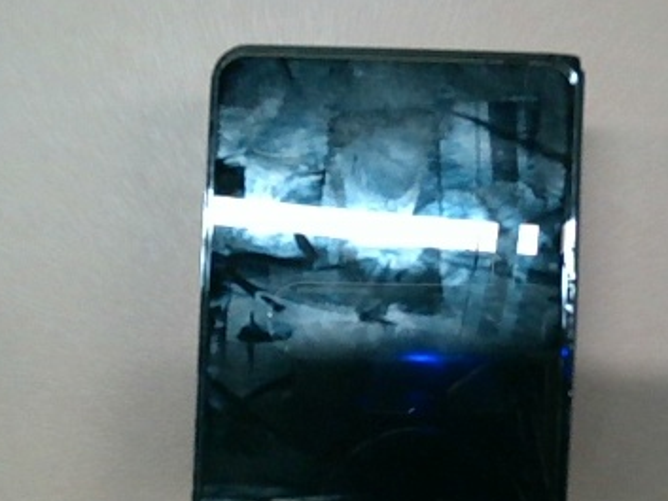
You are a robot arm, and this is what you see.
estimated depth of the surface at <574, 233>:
5.3 inches
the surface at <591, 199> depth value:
6.6 inches
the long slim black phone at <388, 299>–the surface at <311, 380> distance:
0.8 inches
